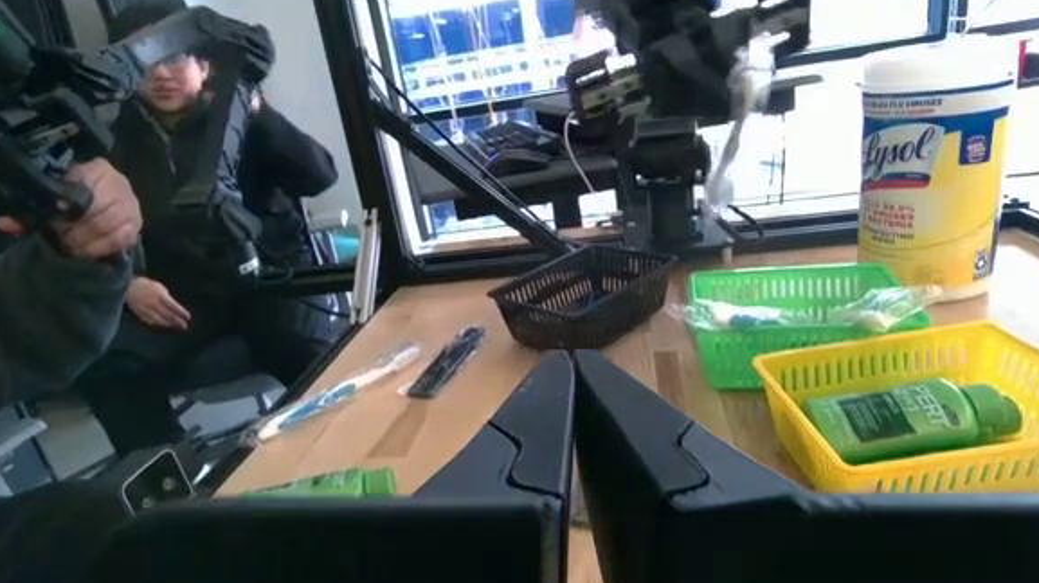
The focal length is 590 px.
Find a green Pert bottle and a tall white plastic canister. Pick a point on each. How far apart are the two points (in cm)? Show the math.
Green Pert bottle: pixel (926, 416), depth ≈ 30.7 cm
Tall white plastic canister: pixel (937, 87), depth ≈ 45.2 cm
Offset across the image ≈ 24.6 cm
Depth offset = 45.2 - 30.7 = 14.5 cm
Total distance = √(offset across the image² + depth offset²) = √(24.6² + 14.5²) = 28.6 cm
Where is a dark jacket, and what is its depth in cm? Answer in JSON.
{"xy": [285, 161], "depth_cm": 92.7}
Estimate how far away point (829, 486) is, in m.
0.299
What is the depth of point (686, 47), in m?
0.394
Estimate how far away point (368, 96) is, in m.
0.685
